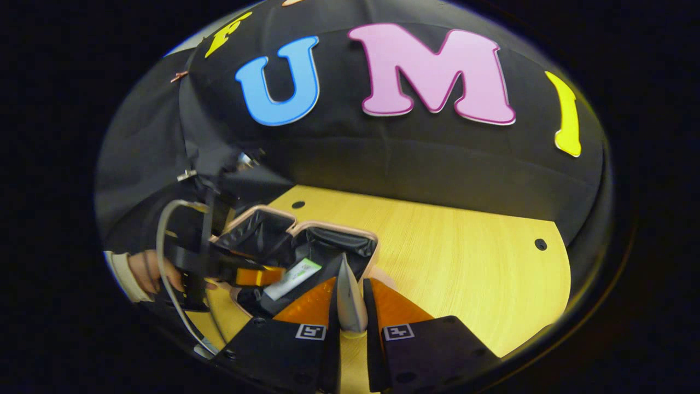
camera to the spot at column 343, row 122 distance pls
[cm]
Around 40.8 cm.

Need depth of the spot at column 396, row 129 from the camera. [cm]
Around 37.6 cm.

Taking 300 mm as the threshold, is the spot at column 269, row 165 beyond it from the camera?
Yes.

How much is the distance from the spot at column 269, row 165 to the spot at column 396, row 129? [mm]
Around 490 mm.

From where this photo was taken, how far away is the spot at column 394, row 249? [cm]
Around 41.6 cm.

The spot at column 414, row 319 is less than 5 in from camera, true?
Yes.

